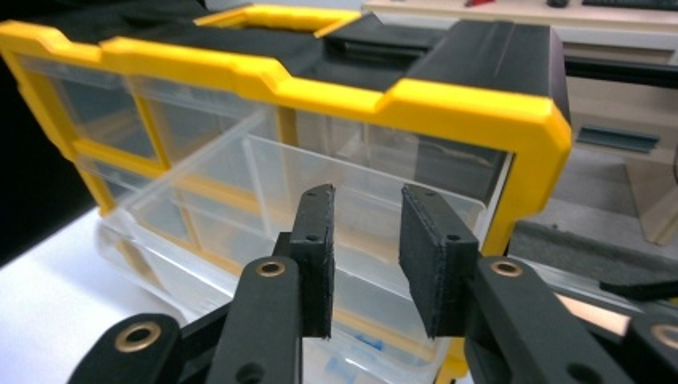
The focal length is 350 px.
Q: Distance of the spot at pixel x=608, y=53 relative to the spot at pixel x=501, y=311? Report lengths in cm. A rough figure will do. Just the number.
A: 127
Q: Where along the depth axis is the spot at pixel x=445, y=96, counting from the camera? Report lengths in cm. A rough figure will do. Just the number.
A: 14
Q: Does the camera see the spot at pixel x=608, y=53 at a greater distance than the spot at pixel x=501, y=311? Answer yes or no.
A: yes
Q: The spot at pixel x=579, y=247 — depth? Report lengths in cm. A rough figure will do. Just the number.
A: 127
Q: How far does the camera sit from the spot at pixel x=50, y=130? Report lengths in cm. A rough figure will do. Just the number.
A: 32
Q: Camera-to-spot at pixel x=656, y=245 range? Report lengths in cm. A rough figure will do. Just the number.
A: 126
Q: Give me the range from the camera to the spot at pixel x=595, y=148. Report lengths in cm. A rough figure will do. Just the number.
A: 119
